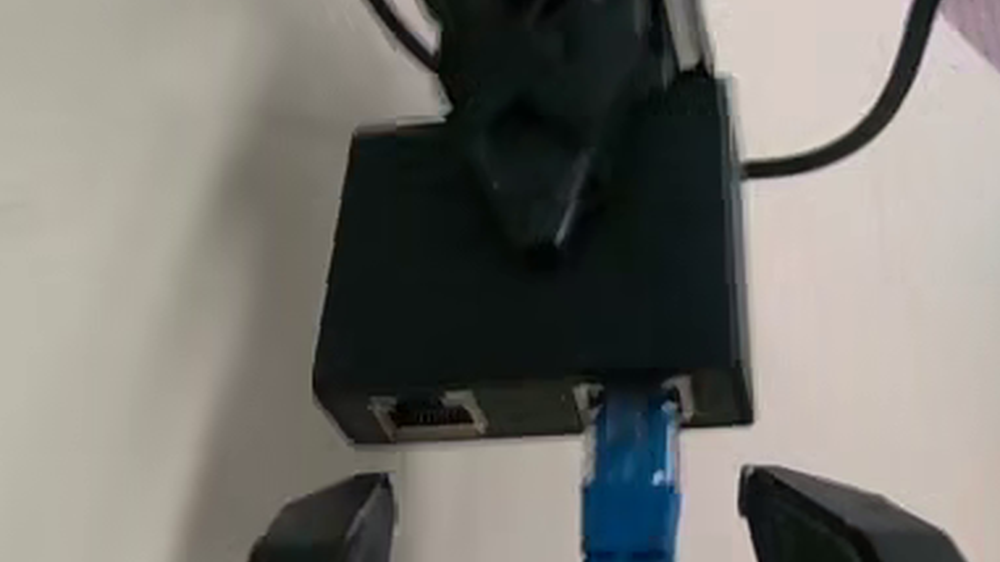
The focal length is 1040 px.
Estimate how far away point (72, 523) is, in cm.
18.9
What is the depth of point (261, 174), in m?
0.257
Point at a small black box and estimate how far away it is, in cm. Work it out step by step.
Location: (455, 337)
Endpoints: (333, 272), (744, 247)
Apparent span = √((744 - 333)² + (272 - 247)²) = 412 px
Physical span ≈ 5.3 cm
Distance from the camera = focal length × physical span / apparent span = 1040 × 5.3 / 412 = 13.4 cm
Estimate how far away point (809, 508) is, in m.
0.087
